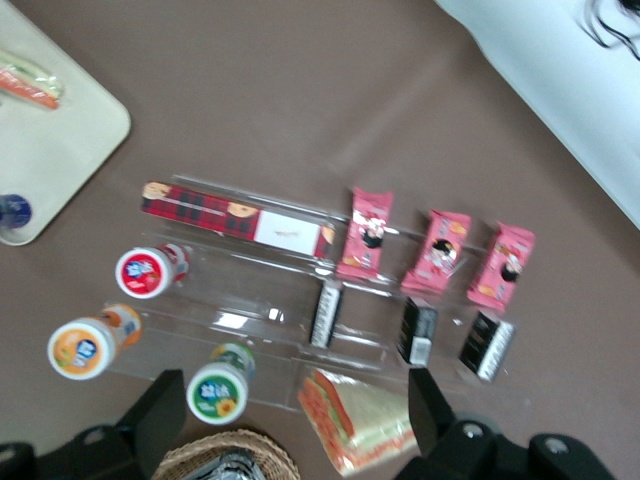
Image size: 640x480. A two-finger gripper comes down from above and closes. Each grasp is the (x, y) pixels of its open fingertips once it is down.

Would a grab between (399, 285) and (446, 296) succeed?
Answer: No

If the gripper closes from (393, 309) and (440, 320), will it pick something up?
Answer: Yes

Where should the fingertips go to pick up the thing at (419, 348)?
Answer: [[389, 327], [439, 331]]

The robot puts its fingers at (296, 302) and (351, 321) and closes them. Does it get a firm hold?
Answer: Yes

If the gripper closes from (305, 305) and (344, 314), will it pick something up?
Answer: Yes

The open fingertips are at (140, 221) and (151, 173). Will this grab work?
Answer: No

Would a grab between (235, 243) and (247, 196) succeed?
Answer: Yes

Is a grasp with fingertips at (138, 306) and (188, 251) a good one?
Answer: Yes

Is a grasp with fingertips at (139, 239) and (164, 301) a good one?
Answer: Yes

